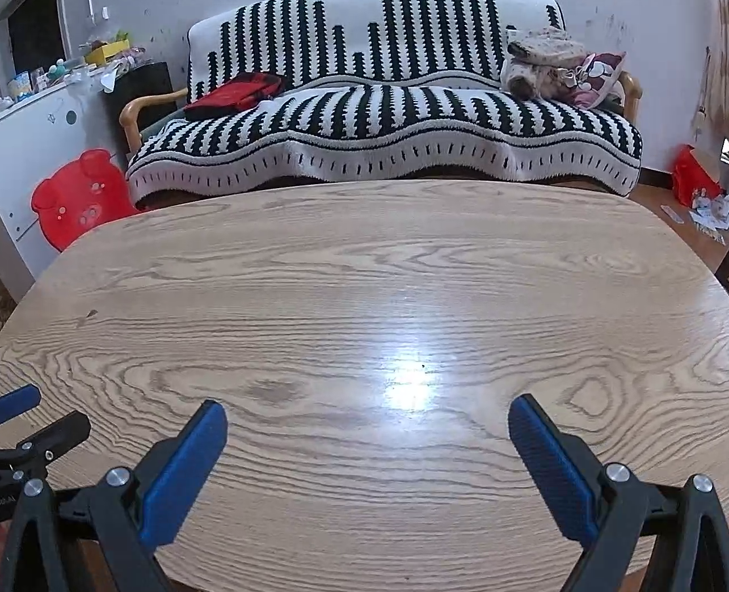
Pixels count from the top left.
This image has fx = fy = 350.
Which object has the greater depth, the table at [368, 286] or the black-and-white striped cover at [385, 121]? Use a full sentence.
When the table at [368, 286] and the black-and-white striped cover at [385, 121] are compared by camera distance, the farther is the black-and-white striped cover.
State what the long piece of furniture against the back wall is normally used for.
It is normally used for sitting or lounging on.
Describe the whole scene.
A large, empty wood-grain table fills most of the view, with black gripper fingers reaching in from the bottom edge. Behind it is a sofa draped in a black-and-white patterned cover, with a red item and a pile of fabric items on it. A white cabinet with clutter on top and a red animal-faced object are on the left, and a red bag-like item sits on the floor at the right.
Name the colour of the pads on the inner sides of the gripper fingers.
The pads are blue.
